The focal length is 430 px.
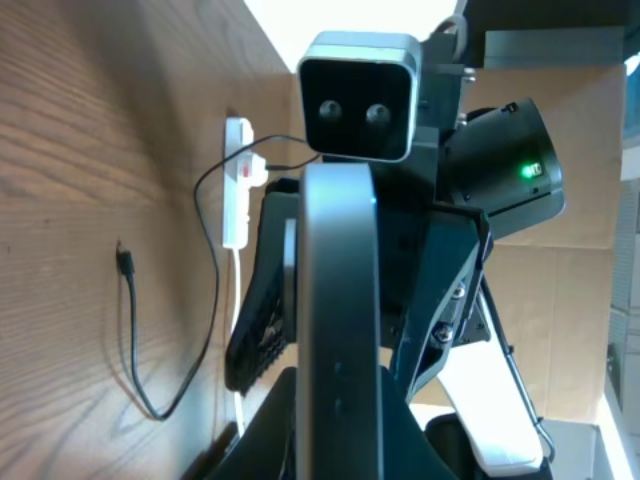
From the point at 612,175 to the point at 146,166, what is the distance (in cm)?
98.9

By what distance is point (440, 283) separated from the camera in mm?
150

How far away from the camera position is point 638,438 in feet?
10.109

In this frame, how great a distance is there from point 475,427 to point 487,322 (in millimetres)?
107

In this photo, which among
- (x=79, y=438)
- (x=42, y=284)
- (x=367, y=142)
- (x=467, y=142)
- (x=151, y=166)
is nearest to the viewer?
(x=367, y=142)

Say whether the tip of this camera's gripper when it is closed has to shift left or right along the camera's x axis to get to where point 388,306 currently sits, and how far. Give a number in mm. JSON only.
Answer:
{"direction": "right", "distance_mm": 30}

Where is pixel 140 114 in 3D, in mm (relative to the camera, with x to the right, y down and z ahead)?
(-186, -131, 450)

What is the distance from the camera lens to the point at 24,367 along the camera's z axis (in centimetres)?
31.8

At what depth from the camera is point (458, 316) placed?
0.176m

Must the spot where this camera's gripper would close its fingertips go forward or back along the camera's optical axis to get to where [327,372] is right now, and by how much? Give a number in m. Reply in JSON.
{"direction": "back", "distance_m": 0.039}

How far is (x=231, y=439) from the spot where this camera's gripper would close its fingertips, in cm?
79.0

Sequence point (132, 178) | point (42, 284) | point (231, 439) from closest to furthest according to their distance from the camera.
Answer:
point (42, 284)
point (132, 178)
point (231, 439)

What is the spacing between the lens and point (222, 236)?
2.282 feet

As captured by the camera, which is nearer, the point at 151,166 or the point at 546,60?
the point at 151,166

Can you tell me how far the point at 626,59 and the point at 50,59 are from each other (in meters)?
1.130

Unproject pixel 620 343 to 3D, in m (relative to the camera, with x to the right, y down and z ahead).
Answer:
(2.222, 0.764, 3.134)

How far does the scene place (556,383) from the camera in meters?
1.015

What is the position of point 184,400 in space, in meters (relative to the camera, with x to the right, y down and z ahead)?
(-0.184, 0.219, 0.590)

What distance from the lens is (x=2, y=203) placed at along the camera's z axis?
0.958 ft

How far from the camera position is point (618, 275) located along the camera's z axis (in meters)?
3.187

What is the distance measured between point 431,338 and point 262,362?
0.066m

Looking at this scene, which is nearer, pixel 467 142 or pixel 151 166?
pixel 467 142

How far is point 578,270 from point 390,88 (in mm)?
1030

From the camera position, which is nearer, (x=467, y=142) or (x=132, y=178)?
(x=467, y=142)

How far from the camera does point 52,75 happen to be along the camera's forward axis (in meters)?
0.330

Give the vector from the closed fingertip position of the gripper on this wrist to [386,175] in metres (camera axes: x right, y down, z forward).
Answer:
(0.028, -0.062, 0.092)

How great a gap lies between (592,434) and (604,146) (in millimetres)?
3290
